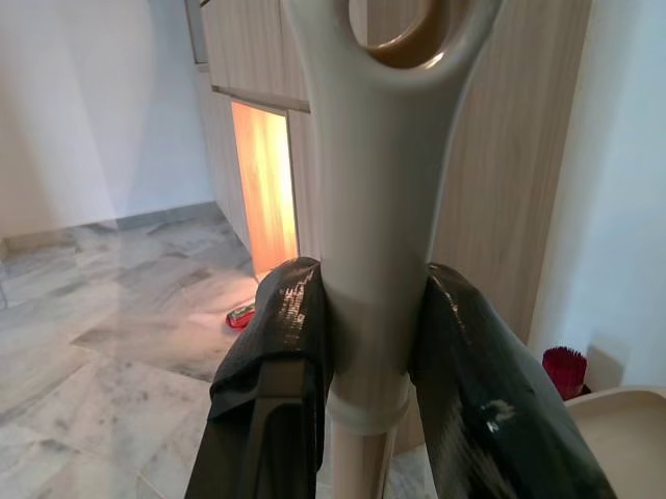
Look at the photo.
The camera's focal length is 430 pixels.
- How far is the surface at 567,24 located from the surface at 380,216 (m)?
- approx 0.909 m
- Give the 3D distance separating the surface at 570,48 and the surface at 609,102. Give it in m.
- ~0.124 m
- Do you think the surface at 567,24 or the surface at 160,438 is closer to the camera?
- The surface at 567,24 is nearer.
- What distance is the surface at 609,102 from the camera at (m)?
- Roughly 0.788 m from the viewpoint.
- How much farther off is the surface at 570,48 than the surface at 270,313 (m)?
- 0.719 m behind.
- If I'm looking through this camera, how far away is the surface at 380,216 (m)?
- 0.068 m or so.
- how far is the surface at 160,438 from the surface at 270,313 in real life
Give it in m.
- About 1.185 m.
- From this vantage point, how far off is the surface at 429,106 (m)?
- Around 0.060 m.
